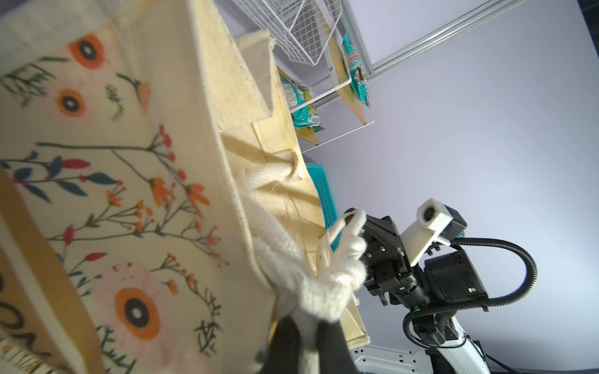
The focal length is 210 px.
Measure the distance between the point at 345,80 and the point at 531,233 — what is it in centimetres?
71.2

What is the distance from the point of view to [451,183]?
721mm

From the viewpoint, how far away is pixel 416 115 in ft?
2.509

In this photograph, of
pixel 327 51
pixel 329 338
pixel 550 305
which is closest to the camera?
pixel 329 338

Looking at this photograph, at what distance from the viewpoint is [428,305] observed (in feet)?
1.084

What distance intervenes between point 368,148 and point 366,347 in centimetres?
61.3

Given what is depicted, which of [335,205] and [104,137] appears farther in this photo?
[335,205]

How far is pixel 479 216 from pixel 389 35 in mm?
617

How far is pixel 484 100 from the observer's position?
2.231 ft

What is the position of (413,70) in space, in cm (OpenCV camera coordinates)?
(40.2, -38.9, 76.9)

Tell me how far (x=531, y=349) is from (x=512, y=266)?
230mm

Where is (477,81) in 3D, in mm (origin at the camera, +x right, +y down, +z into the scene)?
(570, -316, 689)

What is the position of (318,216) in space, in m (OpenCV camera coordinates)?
(0.021, 0.038, 0.272)

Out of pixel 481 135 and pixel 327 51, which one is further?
pixel 481 135

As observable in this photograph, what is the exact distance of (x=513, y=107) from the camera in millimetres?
650

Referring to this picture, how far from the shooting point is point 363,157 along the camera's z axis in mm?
849

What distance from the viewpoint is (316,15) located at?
442 millimetres

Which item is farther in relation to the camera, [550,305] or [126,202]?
[550,305]

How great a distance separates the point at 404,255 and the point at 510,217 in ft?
2.023

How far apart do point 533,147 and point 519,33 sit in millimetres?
331

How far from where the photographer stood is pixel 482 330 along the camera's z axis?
0.677m

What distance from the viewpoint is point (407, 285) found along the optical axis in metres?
0.297

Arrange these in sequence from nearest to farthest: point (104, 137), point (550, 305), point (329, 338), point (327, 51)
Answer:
point (329, 338)
point (104, 137)
point (327, 51)
point (550, 305)
